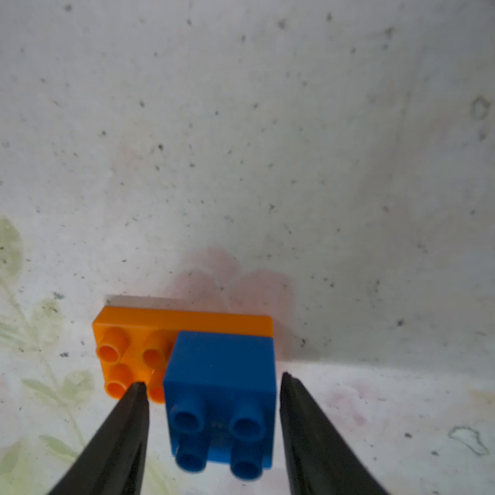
- Suppose the image is mirrored so that its left and right trade places. Is the orange brick located at <134, 333> then on the left or right side?
- Right
- With the photo rotated by one half turn, is the orange brick located at <134, 333> to the left or right of the small blue lego brick located at <220, 376>?
- Right
